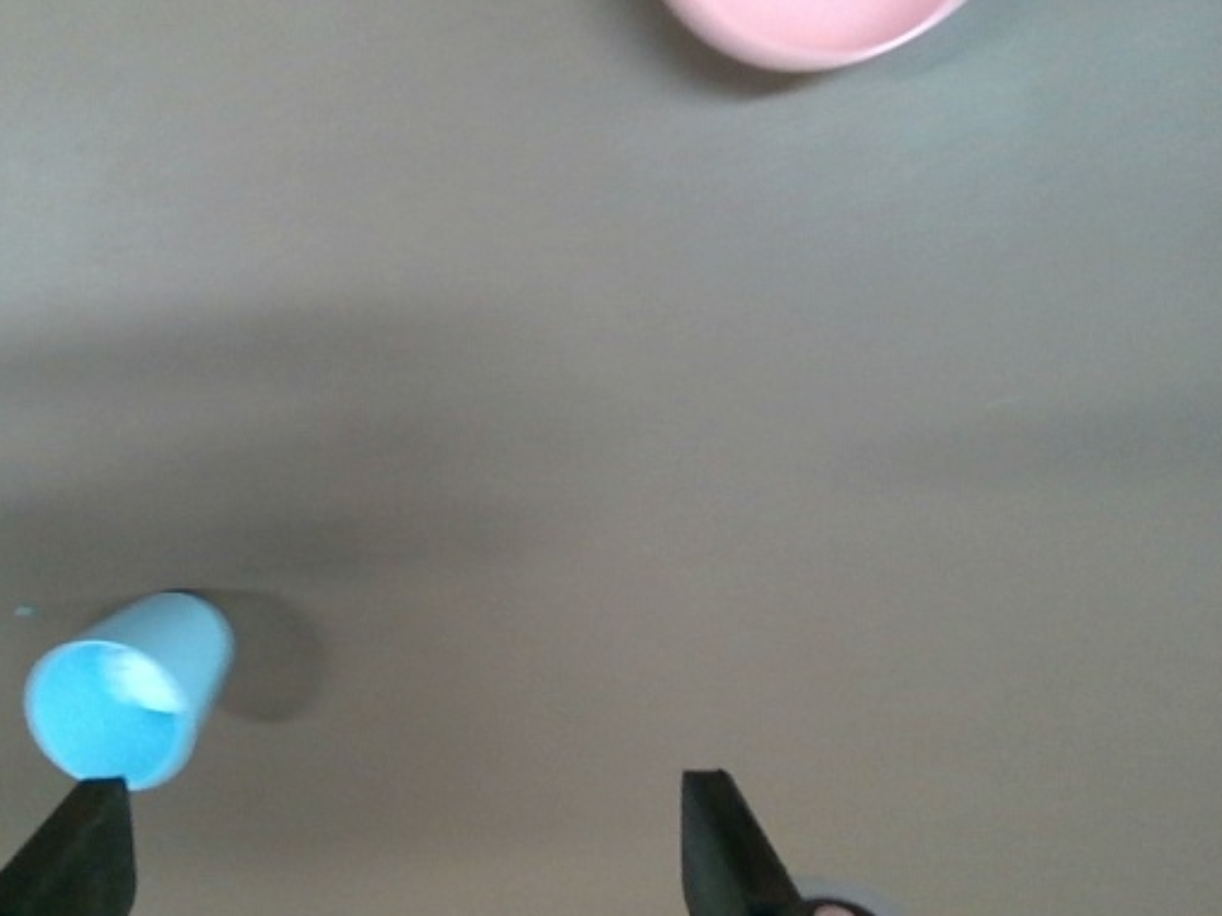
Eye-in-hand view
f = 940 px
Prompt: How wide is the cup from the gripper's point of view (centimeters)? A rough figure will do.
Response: ~10 cm

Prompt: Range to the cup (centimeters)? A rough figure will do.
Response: ~46 cm

